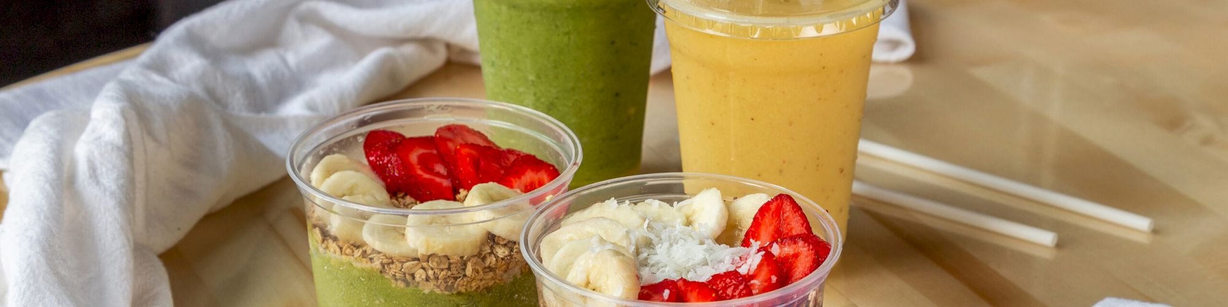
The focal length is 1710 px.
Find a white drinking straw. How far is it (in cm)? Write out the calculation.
Location: (1007, 185)
Opposite edges: (857, 146), (1152, 225)
Size in pixels = √((1152 - 857)² + (225 - 146)²) = 305 px
Real size ≈ 13.5 cm
Depth = focal length × real size / size in pixels = 1710 × 13.5 / 305 = 75.7 cm
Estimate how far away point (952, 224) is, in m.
0.737
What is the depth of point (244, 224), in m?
0.765
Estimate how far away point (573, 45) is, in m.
0.734
